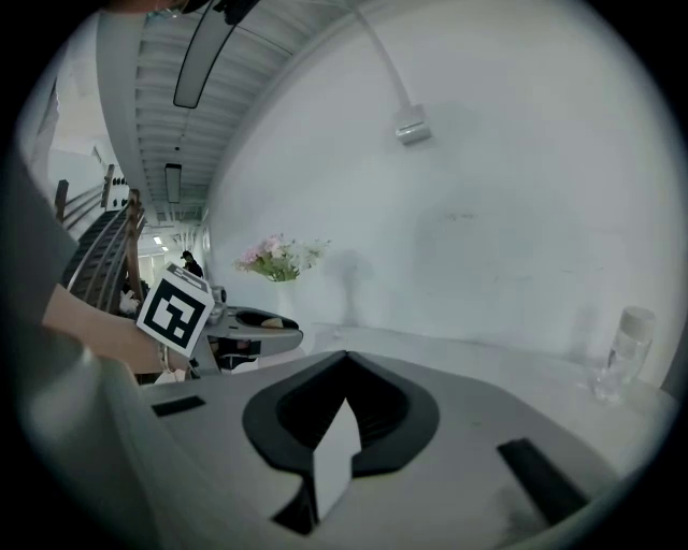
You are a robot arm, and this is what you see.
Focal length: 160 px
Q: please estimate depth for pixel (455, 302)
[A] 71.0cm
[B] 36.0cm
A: B
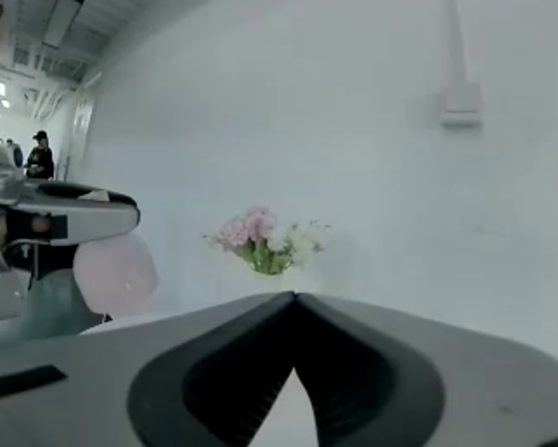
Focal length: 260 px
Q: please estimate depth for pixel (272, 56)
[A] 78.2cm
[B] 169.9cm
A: A
